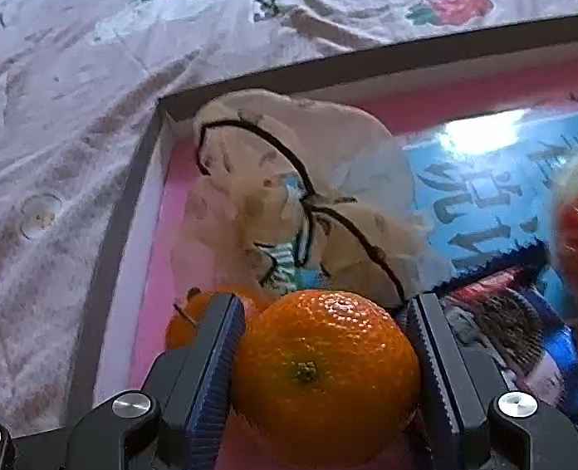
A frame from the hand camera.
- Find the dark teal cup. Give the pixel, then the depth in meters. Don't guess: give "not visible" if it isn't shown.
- not visible
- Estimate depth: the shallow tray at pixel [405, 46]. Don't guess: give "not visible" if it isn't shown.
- Approx. 0.261 meters
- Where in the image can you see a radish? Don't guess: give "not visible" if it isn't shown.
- not visible
